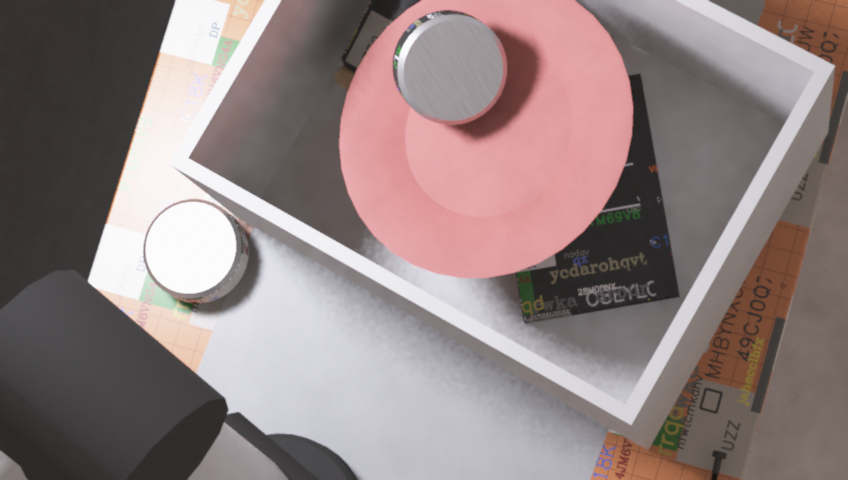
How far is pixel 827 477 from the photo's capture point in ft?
7.974

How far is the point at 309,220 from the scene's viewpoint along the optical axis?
1.889 m

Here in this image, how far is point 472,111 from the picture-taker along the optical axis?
5.615ft

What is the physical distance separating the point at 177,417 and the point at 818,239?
1.413 m

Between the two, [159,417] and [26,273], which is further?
[26,273]

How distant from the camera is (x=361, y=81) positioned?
1773mm

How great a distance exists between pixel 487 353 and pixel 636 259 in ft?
0.522

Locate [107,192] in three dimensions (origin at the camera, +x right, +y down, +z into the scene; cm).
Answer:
(-36.4, -5.5, 257.2)

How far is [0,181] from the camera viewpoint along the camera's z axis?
2256 millimetres

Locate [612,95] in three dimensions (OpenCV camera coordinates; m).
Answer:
(0.143, -0.110, 1.697)

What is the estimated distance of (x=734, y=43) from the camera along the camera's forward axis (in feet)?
5.501

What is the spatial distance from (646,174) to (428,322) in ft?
0.715

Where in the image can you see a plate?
(500, 158)

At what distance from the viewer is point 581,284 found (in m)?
1.830

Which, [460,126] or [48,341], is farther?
[460,126]

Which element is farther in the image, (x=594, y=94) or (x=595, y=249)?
(x=595, y=249)

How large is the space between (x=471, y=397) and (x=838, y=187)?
0.787m

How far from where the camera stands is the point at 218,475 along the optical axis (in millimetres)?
1409
